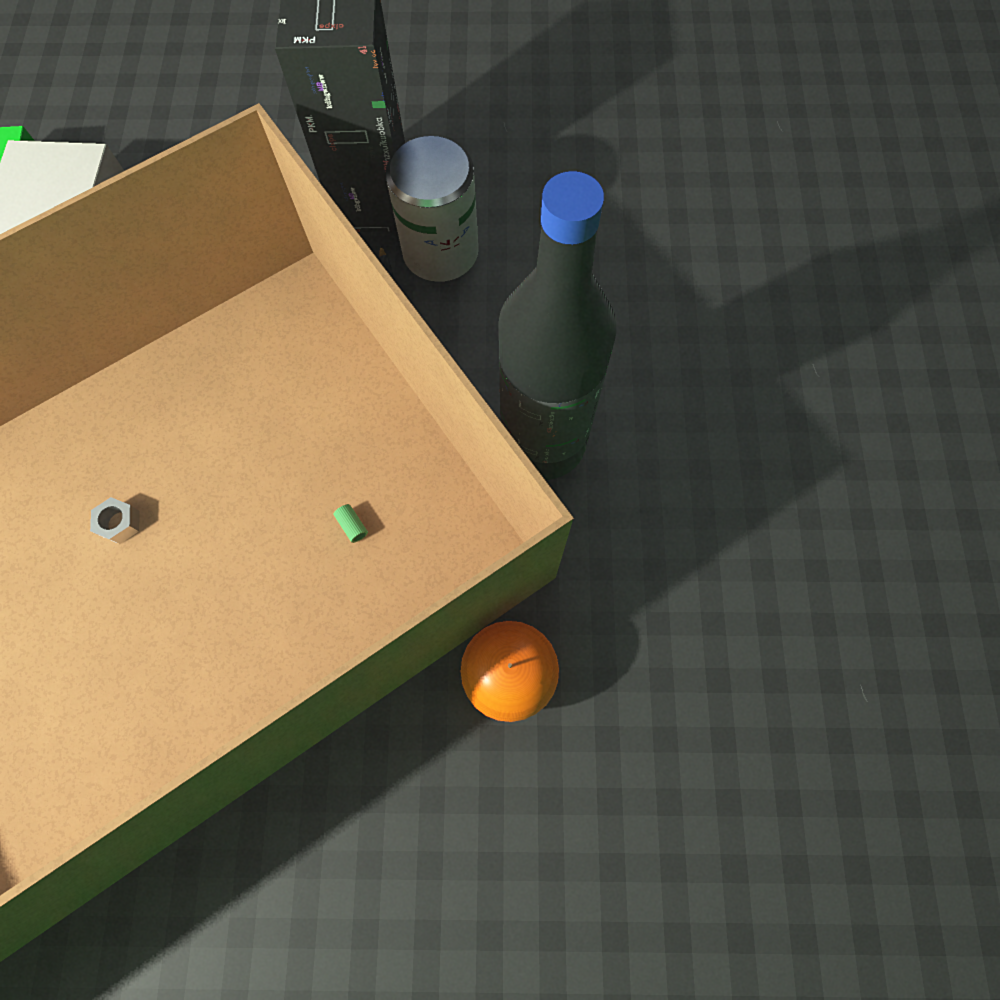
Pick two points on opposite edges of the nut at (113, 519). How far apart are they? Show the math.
True size ~ 4.2 cm
Edges: (91, 510), (138, 530)
Size in the image = sqrt((138 - 91)**2 + (530 - 510)**2) = 51 px
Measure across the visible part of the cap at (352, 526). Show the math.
True size ~ 3.3 cm
Edges: (340, 507), (361, 539)
Size in the image = sqrt((361 - 340)**2 + (539 - 507)**2) = 38 px
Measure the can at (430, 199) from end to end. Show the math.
True size ~ 12.2 cm
Edges: (427, 136), (436, 281)
Size in the image = sqrt((436 - 427)**2 + (281 - 136)**2) = 145 px
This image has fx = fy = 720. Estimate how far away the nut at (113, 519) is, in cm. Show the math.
Distance from the camera = focal length * true size / size in the image = 720 * 4.2 / 51 = 59.3 cm
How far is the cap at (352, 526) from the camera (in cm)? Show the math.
Distance from the camera = focal length * true size / size in the image = 720 * 3.3 / 38 = 62.5 cm
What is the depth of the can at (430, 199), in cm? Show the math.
Distance from the camera = focal length * true size / size in the image = 720 * 12.2 / 145 = 60.6 cm
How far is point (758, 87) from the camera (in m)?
0.763
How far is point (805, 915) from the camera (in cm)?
51.6
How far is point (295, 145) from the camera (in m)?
0.744
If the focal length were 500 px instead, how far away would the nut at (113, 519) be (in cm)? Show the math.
Distance from the camera = focal length * true size / size in the image = 500 * 4.2 / 51 = 41.2 cm
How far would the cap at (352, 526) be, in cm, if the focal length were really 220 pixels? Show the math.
Distance from the camera = focal length * true size / size in the image = 220 * 3.3 / 38 = 19.1 cm
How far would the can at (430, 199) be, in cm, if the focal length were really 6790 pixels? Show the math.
Distance from the camera = focal length * true size / size in the image = 6790 * 12.2 / 145 = 571.3 cm
